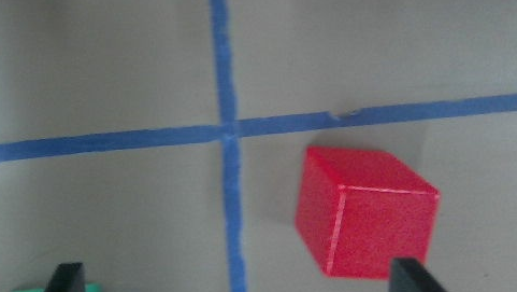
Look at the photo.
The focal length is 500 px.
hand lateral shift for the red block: right: 0.074 meters
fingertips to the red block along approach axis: 0.089 meters
